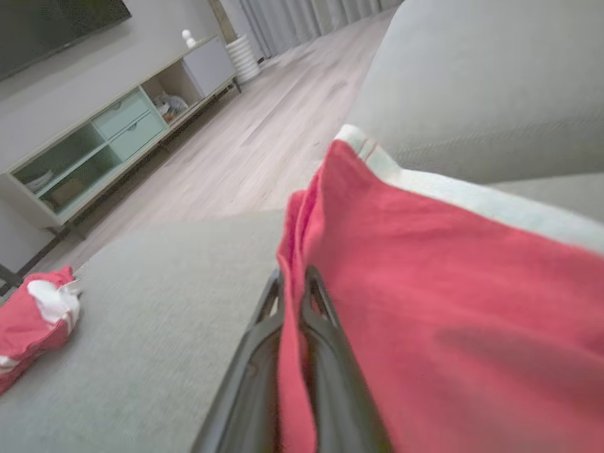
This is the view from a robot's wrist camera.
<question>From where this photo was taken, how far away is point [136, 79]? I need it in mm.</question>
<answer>2418 mm.</answer>
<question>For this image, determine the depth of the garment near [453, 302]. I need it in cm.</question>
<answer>14.7 cm.</answer>
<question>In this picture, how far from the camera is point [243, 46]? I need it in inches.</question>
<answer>117.5 in.</answer>
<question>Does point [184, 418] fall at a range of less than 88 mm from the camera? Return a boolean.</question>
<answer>False</answer>
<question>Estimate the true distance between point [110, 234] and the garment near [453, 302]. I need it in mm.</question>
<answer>1874 mm.</answer>
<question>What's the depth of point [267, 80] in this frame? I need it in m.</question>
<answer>2.827 m.</answer>
